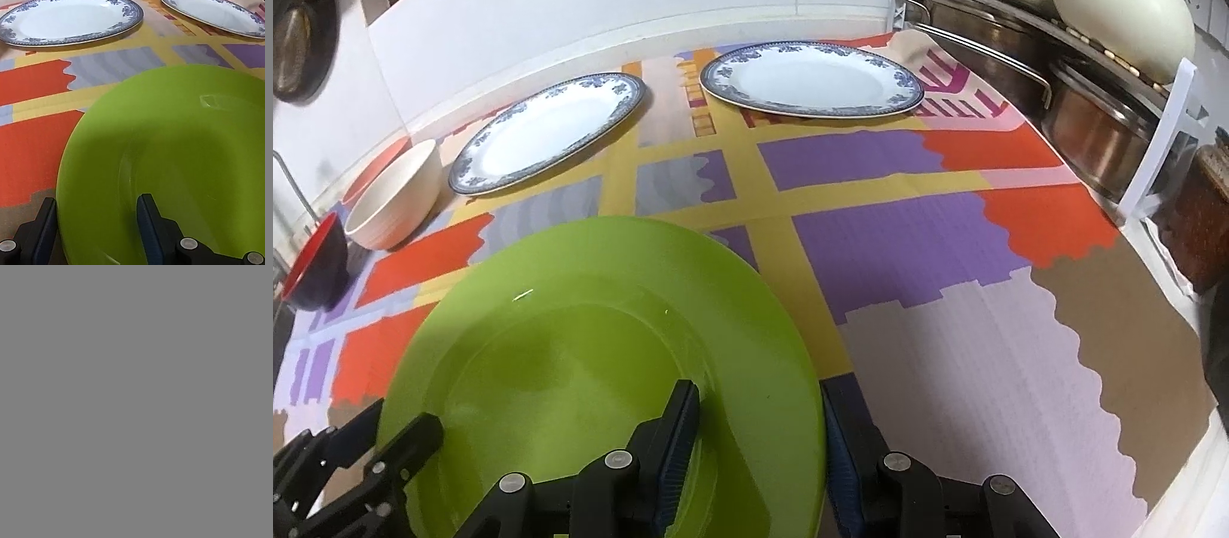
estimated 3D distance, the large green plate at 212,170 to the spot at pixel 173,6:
11.9 inches.
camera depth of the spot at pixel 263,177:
5.8 inches.
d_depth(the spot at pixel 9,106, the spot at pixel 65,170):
2.4 inches.
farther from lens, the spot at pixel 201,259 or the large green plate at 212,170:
The large green plate at 212,170.
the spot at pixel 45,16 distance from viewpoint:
11.9 inches.
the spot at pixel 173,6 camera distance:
13.4 inches.
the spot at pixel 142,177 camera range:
5.3 inches.
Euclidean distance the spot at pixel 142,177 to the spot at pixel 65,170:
1.8 inches.
